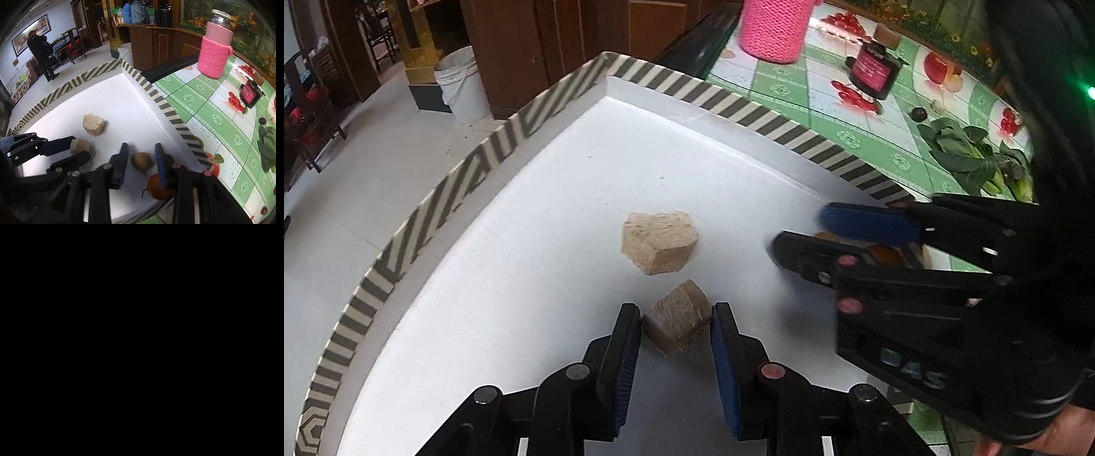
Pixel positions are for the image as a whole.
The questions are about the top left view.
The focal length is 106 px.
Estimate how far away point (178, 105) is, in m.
0.17
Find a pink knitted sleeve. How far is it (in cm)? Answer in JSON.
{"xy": [215, 51], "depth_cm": 15.6}
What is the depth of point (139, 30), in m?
0.94
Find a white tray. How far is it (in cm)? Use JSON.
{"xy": [120, 96], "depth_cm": 17.2}
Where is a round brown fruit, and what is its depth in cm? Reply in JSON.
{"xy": [141, 160], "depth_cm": 11.1}
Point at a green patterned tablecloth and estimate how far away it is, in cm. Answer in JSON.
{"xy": [215, 123], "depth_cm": 14.8}
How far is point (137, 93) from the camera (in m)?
0.17
